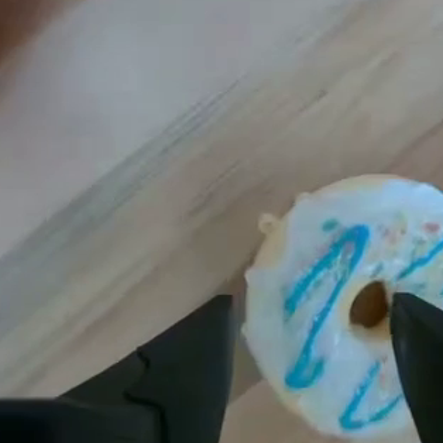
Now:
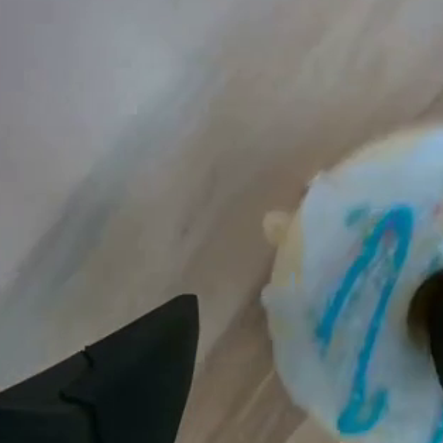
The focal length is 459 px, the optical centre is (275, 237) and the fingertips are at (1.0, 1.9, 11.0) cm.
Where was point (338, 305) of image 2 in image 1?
[305, 287]
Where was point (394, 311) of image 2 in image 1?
[343, 299]
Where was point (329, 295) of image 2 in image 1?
[300, 278]
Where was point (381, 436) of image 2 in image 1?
[314, 394]
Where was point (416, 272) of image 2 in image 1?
[364, 275]
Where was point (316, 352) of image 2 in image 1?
[282, 317]
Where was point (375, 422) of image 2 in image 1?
[313, 381]
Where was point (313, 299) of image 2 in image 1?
[287, 279]
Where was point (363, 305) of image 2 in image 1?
[322, 290]
